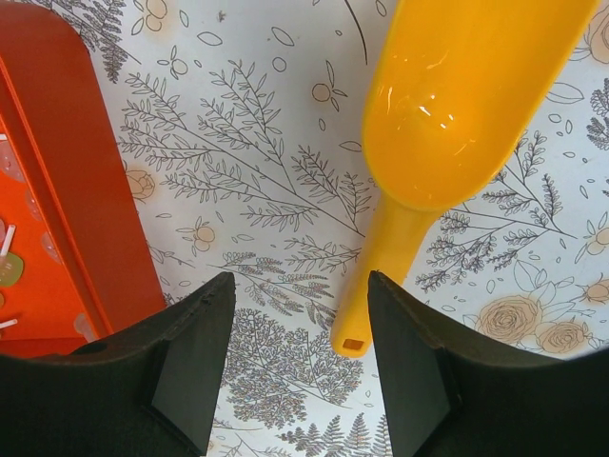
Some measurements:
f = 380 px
How much farther forward along the approach axis is the orange tray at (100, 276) than the fingertips? A rough figure will do. Write numbers in words. one centimetre
From the wrist camera, does the orange tray show up left or right of the gripper? left
Are my fingertips within 5.1 centimetres of the yellow scoop? no
